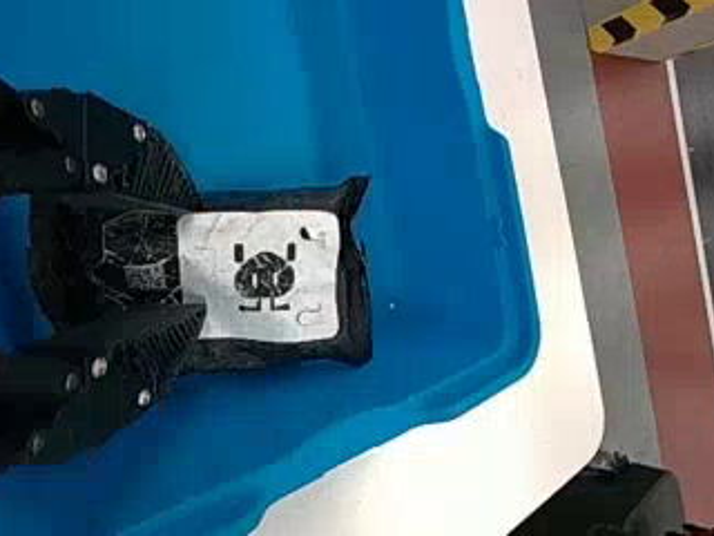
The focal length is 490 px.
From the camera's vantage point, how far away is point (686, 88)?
8.486ft

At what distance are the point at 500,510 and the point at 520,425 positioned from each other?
0.190 ft

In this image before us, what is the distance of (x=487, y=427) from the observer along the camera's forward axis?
323mm

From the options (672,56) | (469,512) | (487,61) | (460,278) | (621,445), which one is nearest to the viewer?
(460,278)

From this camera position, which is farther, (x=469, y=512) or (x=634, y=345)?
(x=634, y=345)

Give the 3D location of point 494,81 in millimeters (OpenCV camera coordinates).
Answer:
(100, -136, 353)

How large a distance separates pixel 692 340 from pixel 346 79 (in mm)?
2773

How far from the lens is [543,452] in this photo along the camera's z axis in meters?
0.356

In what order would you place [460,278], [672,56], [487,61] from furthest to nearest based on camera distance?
[672,56] > [487,61] > [460,278]

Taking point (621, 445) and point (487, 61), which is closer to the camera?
point (487, 61)

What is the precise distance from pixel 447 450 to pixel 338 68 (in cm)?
23.9

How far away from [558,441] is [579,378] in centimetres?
5.4

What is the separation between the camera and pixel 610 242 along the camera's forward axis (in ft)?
6.534

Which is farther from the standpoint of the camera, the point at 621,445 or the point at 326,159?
the point at 621,445

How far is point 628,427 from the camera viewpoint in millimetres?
2001

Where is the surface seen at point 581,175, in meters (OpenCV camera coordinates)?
(0.875, -0.362, 1.891)

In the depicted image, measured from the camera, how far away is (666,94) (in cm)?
243.8

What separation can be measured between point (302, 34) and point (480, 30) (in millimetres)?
148

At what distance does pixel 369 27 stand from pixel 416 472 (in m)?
0.258

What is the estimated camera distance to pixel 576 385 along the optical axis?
387 mm

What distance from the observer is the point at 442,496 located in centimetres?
29.6

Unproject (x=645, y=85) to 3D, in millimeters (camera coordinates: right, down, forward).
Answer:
(1378, -869, 2303)

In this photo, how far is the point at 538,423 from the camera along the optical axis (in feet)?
1.164
